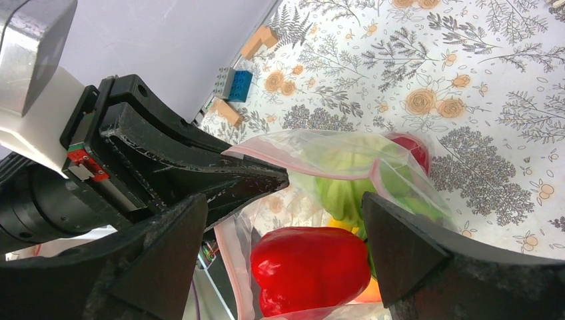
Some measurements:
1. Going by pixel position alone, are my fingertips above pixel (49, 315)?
Yes.
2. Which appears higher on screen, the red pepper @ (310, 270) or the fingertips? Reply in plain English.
The fingertips are higher in the picture.
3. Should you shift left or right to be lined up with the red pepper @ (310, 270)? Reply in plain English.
Right for the red pepper @ (310, 270).
